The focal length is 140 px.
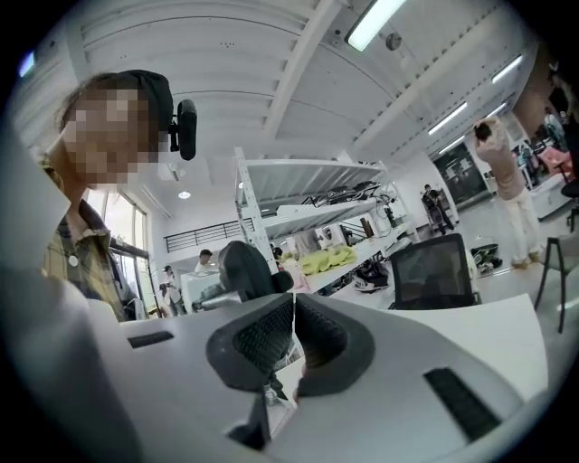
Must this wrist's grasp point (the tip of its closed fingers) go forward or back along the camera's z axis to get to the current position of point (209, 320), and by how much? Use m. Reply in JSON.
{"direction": "back", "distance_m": 0.048}

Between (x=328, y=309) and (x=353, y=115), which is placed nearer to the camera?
(x=328, y=309)

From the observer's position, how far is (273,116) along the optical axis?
1499 mm

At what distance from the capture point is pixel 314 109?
1.724m

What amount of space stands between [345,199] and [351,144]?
2.414 meters

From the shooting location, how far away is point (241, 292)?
0.383ft

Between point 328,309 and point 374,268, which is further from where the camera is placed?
point 374,268

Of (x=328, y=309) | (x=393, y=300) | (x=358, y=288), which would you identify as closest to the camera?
(x=328, y=309)

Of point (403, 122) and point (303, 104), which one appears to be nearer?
point (303, 104)

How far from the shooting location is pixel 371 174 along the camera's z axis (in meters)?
1.744

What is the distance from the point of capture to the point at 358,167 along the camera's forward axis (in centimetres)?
145.4

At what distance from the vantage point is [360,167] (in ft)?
4.792

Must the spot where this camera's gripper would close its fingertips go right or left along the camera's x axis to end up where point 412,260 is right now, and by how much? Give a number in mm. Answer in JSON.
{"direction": "right", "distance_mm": 808}

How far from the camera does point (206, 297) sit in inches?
5.98

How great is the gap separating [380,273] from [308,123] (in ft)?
7.942

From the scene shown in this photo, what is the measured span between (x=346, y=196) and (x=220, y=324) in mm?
1432

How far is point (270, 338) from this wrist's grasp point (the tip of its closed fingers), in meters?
0.038

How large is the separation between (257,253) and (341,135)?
3188 mm

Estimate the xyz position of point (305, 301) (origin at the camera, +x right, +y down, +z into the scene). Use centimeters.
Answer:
(0.9, 5.4, 9.2)

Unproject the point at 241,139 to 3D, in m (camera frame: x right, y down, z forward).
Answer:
(-0.799, -1.349, 1.827)

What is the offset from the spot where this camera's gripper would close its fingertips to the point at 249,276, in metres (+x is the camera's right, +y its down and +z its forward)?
(-0.039, -0.001, 0.030)

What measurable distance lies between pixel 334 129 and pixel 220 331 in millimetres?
3047

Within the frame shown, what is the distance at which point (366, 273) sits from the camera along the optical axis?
1.338 m

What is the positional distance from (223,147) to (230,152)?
0.480 feet

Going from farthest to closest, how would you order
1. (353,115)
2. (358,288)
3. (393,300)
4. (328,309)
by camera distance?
1. (353,115)
2. (358,288)
3. (393,300)
4. (328,309)

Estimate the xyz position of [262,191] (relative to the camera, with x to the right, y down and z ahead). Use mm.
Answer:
(-284, -340, 1250)

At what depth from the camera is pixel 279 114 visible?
4.852 feet
